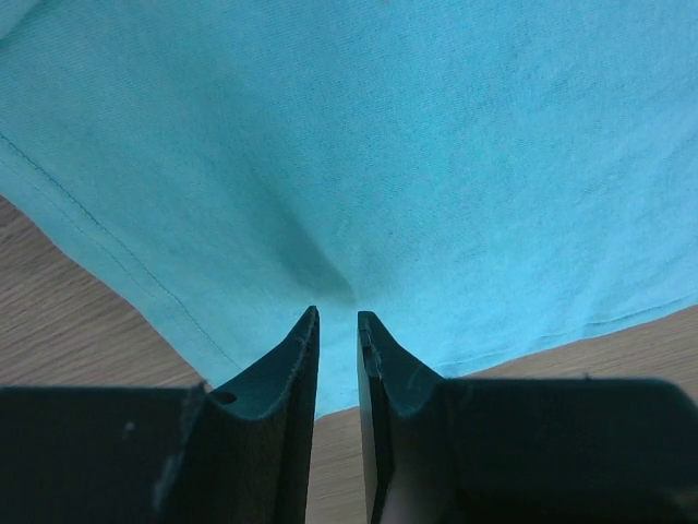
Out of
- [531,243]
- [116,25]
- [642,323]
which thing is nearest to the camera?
[116,25]

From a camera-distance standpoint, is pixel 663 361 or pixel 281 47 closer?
pixel 281 47

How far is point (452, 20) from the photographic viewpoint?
100 millimetres

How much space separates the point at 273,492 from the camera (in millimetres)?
61

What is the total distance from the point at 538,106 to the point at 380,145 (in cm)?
4.3

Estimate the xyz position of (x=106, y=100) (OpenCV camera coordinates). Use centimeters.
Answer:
(-6.3, -4.2, 10.9)

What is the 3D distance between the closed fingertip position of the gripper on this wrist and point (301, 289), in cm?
1.8

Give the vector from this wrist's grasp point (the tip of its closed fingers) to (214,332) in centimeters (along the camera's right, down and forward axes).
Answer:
(-5.0, 0.8, 1.8)

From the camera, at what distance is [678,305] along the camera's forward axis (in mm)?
164

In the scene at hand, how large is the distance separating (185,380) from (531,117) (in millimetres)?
173

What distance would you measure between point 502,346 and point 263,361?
11.7 centimetres

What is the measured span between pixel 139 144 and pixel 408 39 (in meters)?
0.08

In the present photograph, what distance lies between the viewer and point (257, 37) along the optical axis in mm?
101

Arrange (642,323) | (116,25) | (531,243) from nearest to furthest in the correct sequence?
(116,25) < (531,243) < (642,323)

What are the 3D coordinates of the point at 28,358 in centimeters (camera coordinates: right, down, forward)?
(-13.7, 4.0, 18.1)

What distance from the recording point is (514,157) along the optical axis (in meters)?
0.12

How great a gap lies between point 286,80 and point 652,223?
123mm

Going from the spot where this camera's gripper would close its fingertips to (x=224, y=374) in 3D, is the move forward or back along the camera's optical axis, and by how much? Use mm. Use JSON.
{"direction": "forward", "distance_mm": 37}

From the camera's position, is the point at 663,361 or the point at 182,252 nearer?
the point at 182,252

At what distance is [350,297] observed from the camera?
15.8cm

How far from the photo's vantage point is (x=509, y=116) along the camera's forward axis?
0.376 feet

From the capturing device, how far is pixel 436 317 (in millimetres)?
165

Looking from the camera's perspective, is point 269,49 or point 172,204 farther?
point 172,204

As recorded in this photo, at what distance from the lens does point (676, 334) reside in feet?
0.59

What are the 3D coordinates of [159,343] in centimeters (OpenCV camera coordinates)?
(-7.9, 3.3, 17.6)

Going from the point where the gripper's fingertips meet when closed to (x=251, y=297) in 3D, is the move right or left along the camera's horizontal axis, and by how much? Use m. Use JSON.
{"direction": "left", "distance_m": 0.033}
